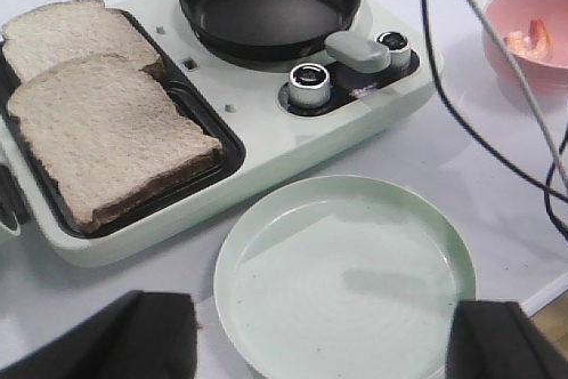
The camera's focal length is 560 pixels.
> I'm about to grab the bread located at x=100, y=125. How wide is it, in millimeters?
The physical width of the bread located at x=100, y=125 comes out to 99mm.
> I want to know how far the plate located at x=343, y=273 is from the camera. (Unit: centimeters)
From the viewpoint of this photo, the plate located at x=343, y=273 is 41.1cm away.
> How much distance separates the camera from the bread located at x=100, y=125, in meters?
The bread located at x=100, y=125 has a depth from the camera of 0.399m.
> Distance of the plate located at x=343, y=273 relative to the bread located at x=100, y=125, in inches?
Measured point to point, the bread located at x=100, y=125 and the plate located at x=343, y=273 are 8.0in apart.
